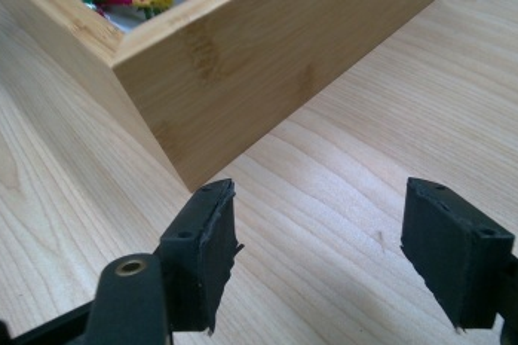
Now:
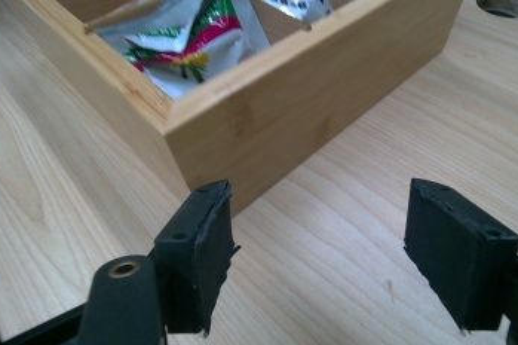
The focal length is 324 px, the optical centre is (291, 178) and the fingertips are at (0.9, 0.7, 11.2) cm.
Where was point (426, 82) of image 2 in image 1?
[420, 29]
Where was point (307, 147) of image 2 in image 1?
[291, 100]
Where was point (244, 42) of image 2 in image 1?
out of view
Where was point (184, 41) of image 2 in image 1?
out of view
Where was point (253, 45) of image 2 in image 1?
out of view
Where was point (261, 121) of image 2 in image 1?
[230, 62]
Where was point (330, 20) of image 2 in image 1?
out of view
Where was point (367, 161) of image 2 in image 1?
[356, 112]
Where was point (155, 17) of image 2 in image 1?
out of view
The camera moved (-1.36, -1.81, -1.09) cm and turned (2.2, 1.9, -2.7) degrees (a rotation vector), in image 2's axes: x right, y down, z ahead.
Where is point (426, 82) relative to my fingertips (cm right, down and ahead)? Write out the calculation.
In image 1: (420, 29)
Lens distortion: small
With the camera's turn undone = (420, 29) rotated by (-2.2, -1.9, 2.7) degrees = (412, 51)
Disparity in y = 51 − 82 = -31 px
Pixels from centre = 51 − 178 = -127 px
Depth = (focal length × move down − pixels from centre × move ahead) ÷ disparity = (324 × (-1.81) − (-127) × (-1.09)) ÷ (-31) = (-586.44 − 138.43) ÷ (-31) = -724.87 ÷ (-31) = 23.4 cm
Right of the camera = (x − centre x) × depth ÷ focal length = (426 − 291) × 23.4 ÷ 324 = 9.8 cm
Down from the camera = (y − centre y) × depth ÷ focal length = (82 − 178) × 23.4 ÷ 324 = -6.9 cm
From the fingertips = (right, down, depth) − fingertips = (9.8, -6.9, 23.4) − (0.9, 0.7, 11.2) = (8.9, -7.6, 12.2) cm
Between the fingers? no
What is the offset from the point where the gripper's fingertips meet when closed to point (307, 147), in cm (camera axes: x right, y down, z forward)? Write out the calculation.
In image 1: (291, 100)
Lens distortion: small
With the camera's turn undone = (291, 100) rotated by (-2.2, -1.9, 2.7) degrees = (284, 113)
Disparity in y = 113 − 147 = -34 px
Pixels from centre = 113 − 178 = -65 px
Depth = (focal length × move down − pixels from centre × move ahead) ÷ disparity = (324 × (-1.81) − (-65) × (-1.09)) ÷ (-34) = (-586.44 − 70.85) ÷ (-34) = -657.29 ÷ (-34) = 19.3 cm
Right of the camera = (x − centre x) × depth ÷ focal length = (307 − 291) × 19.3 ÷ 324 = 1.0 cm
Down from the camera = (y − centre y) × depth ÷ focal length = (147 − 178) × 19.3 ÷ 324 = -1.8 cm
From the fingertips = (right, down, depth) − fingertips = (1.0, -1.8, 19.3) − (0.9, 0.7, 11.2) = (0.1, -2.5, 8.1) cm
Between the fingers? no
